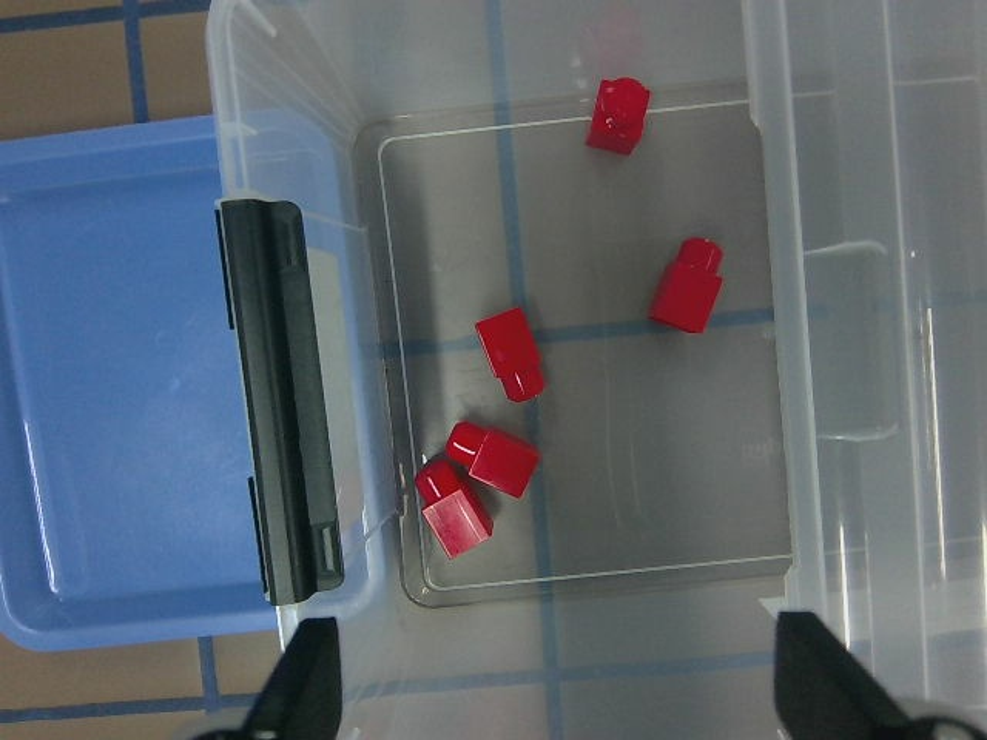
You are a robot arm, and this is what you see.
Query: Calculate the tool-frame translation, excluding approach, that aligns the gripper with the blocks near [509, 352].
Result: Left by 0.7 cm and up by 3.8 cm
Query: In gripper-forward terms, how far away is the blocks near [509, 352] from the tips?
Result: About 28.8 cm
